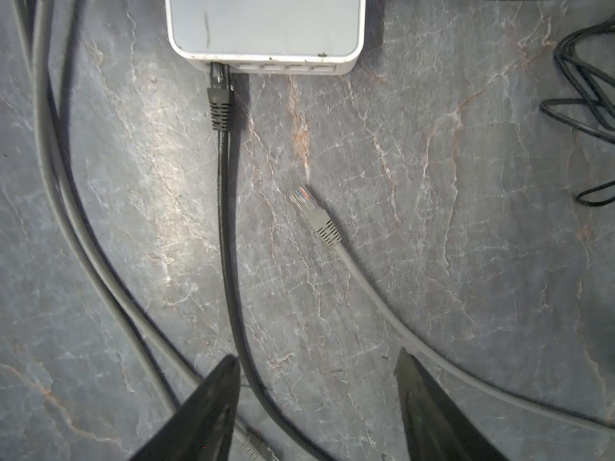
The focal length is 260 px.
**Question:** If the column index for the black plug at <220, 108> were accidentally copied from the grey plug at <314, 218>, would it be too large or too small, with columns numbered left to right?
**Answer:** Too large

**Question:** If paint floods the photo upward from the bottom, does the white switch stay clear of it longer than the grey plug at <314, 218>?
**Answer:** Yes

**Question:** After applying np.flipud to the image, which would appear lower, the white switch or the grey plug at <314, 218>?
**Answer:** The white switch

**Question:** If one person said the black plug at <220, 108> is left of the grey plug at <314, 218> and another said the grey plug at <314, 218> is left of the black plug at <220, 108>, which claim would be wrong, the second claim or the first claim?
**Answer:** The second claim

